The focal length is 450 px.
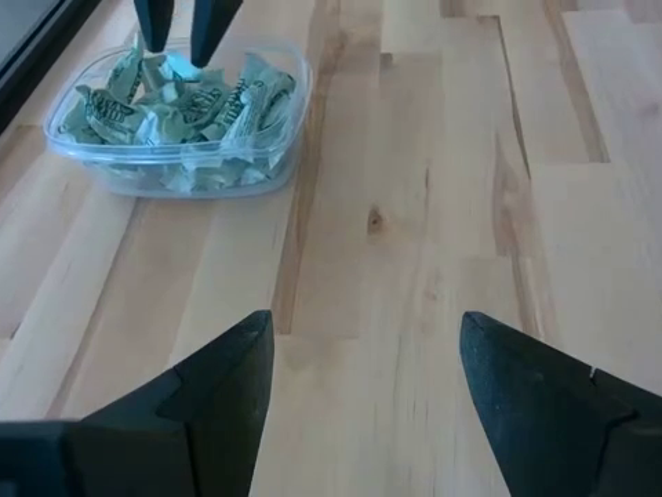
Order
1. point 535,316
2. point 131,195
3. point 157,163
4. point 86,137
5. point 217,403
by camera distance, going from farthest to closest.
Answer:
point 131,195
point 86,137
point 157,163
point 535,316
point 217,403

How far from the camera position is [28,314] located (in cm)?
23.0

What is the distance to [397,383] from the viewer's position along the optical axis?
0.190 meters

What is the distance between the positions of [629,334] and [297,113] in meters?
0.189

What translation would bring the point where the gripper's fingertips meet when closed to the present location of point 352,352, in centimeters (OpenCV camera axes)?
(0.0, 2.6, 9.0)

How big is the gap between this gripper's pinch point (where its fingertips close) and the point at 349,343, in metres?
0.096

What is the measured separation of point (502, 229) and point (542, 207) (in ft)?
0.086

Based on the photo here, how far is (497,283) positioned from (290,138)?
0.126m

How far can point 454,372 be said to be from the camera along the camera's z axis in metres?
0.190

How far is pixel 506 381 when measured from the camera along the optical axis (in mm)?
83

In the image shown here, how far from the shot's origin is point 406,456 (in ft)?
0.569

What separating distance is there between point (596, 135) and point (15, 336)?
0.334 metres

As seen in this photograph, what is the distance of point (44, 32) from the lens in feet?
1.201

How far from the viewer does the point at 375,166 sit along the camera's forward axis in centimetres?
26.2

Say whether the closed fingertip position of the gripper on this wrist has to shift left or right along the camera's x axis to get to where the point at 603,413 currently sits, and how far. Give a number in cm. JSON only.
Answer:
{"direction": "right", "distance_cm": 2.8}

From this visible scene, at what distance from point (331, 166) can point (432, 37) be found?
144 mm

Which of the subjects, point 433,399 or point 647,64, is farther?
point 647,64

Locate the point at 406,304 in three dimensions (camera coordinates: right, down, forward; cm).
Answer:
(3.5, 2.6, 21.0)

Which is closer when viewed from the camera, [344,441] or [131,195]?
[344,441]

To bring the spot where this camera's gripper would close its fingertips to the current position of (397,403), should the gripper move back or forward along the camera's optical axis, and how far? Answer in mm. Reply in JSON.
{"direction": "forward", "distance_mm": 76}

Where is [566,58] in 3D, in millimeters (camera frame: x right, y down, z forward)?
(158, -127, 299)

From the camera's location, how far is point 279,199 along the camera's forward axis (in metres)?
0.257

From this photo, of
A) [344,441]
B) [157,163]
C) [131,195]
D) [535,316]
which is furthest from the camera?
[131,195]

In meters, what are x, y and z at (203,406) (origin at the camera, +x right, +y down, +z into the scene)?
(-0.018, 0.022, 0.062)

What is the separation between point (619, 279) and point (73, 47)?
438mm

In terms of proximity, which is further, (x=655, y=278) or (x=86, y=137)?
(x=86, y=137)

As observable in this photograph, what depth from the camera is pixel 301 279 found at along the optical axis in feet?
0.737
